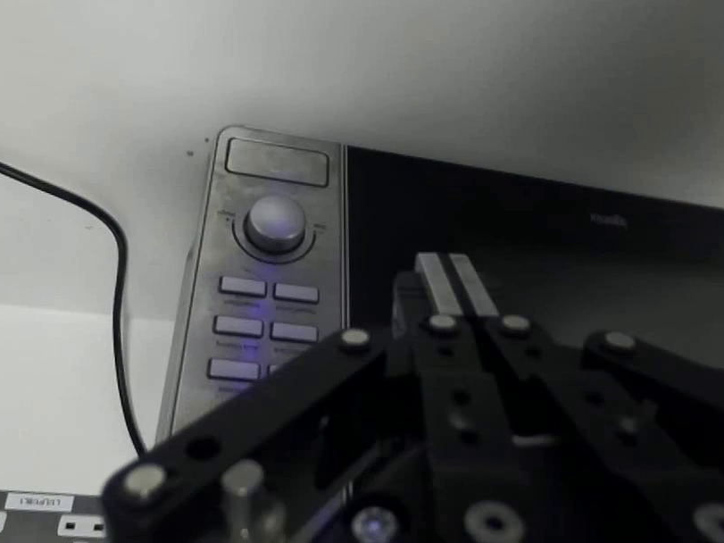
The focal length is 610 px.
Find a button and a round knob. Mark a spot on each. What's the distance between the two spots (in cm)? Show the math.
Button: pixel (244, 327), depth ≈ 28.9 cm
Round knob: pixel (275, 220), depth ≈ 31.7 cm
Gap across the image ≈ 5.2 cm
Depth gap = 31.7 - 28.9 = 2.8 cm
Straight-line distance = √(gap across the image² + depth gap²) = √(5.2² + 2.8²) = 5.9 cm
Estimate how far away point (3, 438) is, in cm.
52.0
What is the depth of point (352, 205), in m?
0.350
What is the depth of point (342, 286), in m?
0.316
